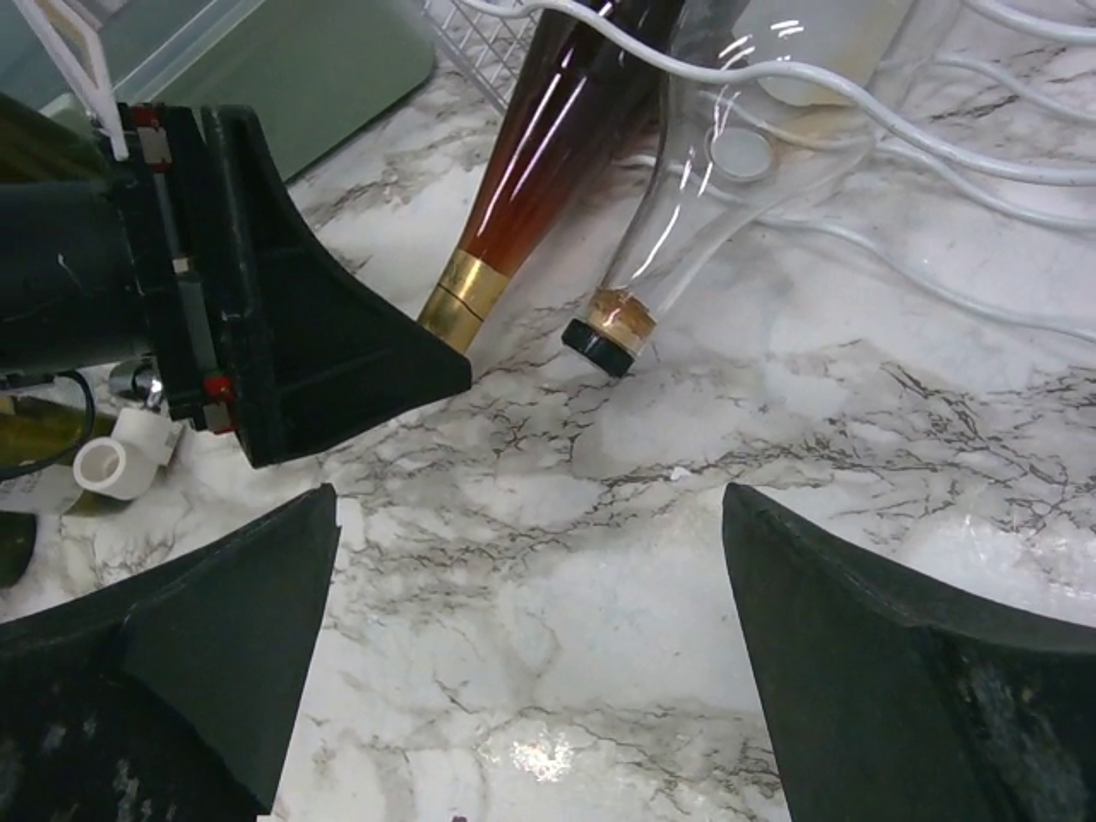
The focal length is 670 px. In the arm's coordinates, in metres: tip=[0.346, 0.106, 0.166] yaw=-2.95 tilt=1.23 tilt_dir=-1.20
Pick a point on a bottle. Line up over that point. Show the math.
Bottle: at (584, 93)
Going straight down, the gripper lands at: (711, 563)
Offset right in the picture ≈ -0.021 m
Offset up in the picture ≈ 0.197 m
Picture right, in the arm's axes = (cos(yaw), sin(yaw)) = (cos(-2.95), sin(-2.95)) = (-0.982, -0.190)
Picture up, in the arm's axes = (-sin(yaw), cos(yaw)) = (0.190, -0.982)
Move = offset right * picture right + offset up * picture up = -0.021 * (-0.982, -0.190) + 0.197 * (0.190, -0.982) = (0.058, -0.189) m
New position = tip + move = (0.346, 0.106) + (0.058, -0.189) = (0.404, -0.083) m
Length of the move = sqrt(0.058^2 + (-0.189)^2) = 0.198 m
Lined up already (within 0.02 m)? 0.198 >= 0.02, so no
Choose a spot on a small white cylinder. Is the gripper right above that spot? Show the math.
Small white cylinder: at (108, 466)
Going straight down, the gripper lands at: (711, 563)
Offset right in the picture ≈ -0.364 m
Offset up in the picture ≈ 0.077 m
Picture right, in the arm's axes = (cos(yaw), sin(yaw)) = (cos(-2.95), sin(-2.95)) = (-0.982, -0.190)
Picture up, in the arm's axes = (-sin(yaw), cos(yaw)) = (0.190, -0.982)
Move = offset right * picture right + offset up * picture up = -0.364 * (-0.982, -0.190) + 0.077 * (0.190, -0.982) = (0.372, -0.006) m
New position = tip + move = (0.346, 0.106) + (0.372, -0.006) = (0.718, 0.100) m
Length of the move = sqrt(0.372^2 + (-0.006)^2) = 0.372 m
Lined up (within 0.02 m)? 0.372 >= 0.02, so no
